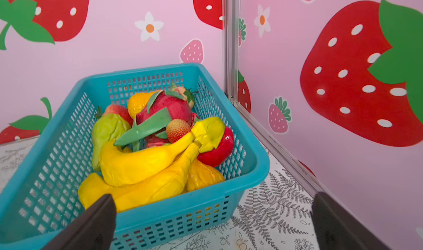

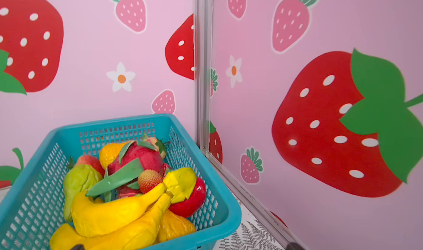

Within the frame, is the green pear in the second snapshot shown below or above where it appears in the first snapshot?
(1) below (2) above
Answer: 1
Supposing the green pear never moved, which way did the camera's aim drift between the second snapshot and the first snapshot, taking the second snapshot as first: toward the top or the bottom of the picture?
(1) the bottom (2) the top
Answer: 1
